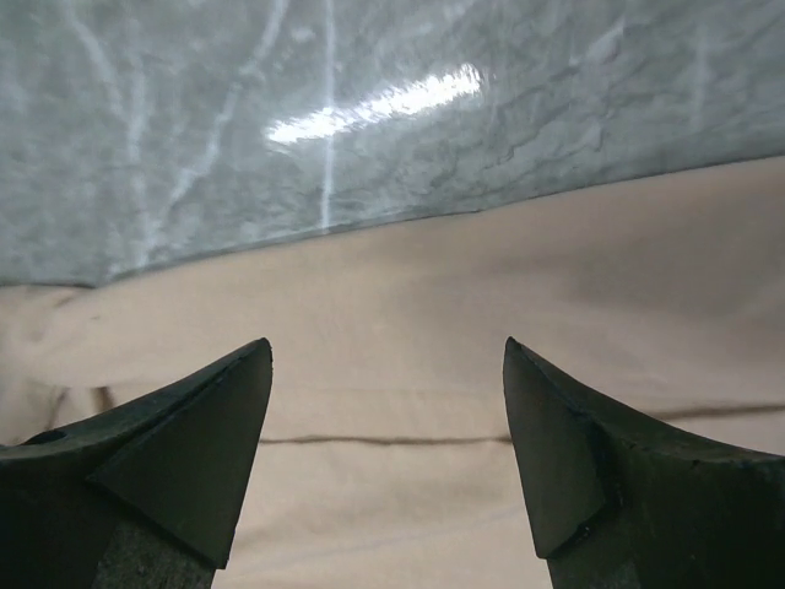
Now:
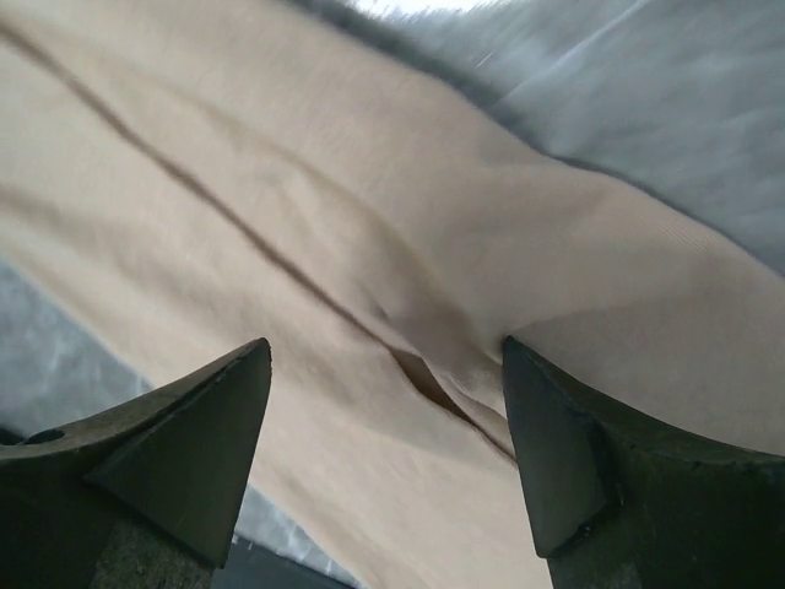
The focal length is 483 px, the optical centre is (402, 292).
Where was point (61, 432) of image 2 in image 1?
on the gripper
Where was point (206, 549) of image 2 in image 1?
on the gripper
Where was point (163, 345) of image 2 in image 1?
hidden
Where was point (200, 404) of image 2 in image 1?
on the gripper
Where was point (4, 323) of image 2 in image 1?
hidden
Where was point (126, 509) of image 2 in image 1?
on the gripper
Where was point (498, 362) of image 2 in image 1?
moved
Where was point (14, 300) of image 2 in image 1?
hidden
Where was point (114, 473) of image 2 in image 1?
on the gripper
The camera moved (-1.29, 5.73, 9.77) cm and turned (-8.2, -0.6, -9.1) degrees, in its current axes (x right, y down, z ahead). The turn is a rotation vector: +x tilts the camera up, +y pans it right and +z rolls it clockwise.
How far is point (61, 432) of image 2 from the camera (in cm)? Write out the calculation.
Same point in image 1: it moves with the camera, so can't triangulate
Depth: about 7.9 cm
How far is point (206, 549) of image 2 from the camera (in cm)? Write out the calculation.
Same point in image 1: it moves with the camera, so can't triangulate
Depth: about 10.1 cm
